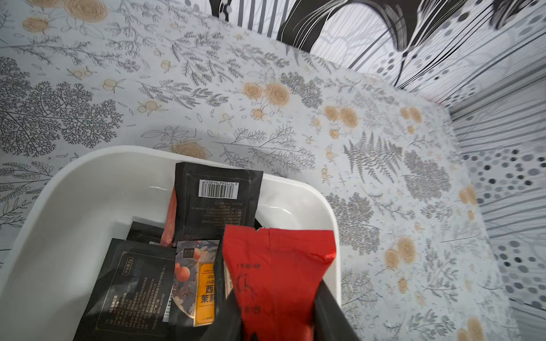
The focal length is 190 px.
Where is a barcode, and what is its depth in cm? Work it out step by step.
Position in the image: (219, 194)
Edge pixels: (199, 188), (237, 191)
Apparent size = √((237 − 199)² + (191 − 188)²) = 38 px
Physical size ≈ 3.5 cm
Distance from the camera = focal length × physical size ÷ apparent size = 190 × 3.5 ÷ 38 = 17.5 cm
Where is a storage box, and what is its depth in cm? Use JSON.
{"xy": [89, 166], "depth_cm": 14.5}
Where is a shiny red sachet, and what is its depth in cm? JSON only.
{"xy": [274, 266], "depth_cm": 7.7}
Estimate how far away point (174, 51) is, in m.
0.266
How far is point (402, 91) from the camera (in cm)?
46.2
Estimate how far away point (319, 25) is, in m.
0.338
